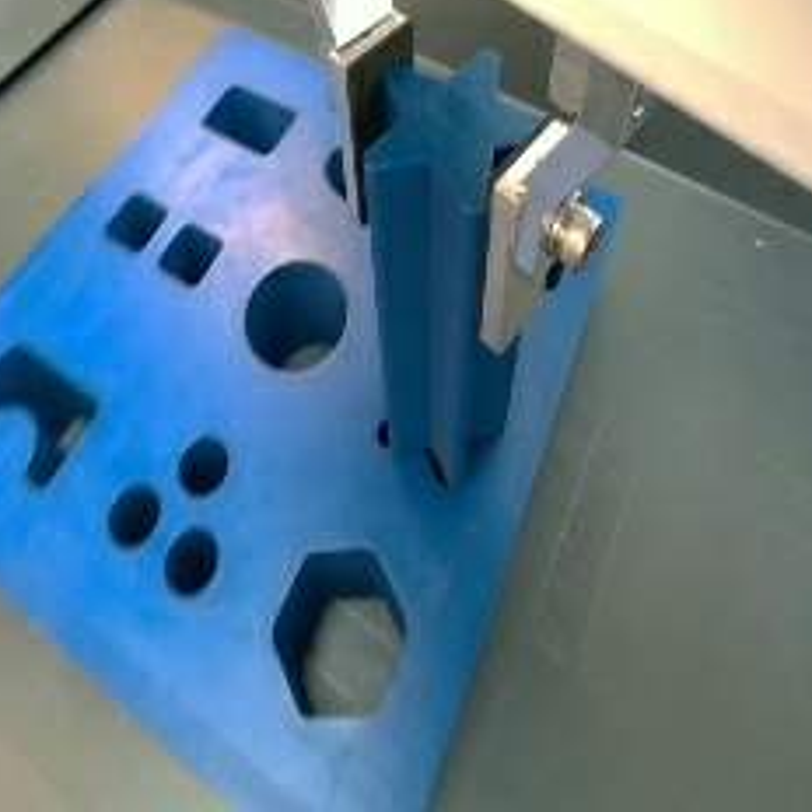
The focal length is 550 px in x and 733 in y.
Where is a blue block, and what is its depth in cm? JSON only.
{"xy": [173, 488], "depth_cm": 19.7}
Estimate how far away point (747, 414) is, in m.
0.263
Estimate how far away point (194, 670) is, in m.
0.173
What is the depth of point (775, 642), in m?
0.221
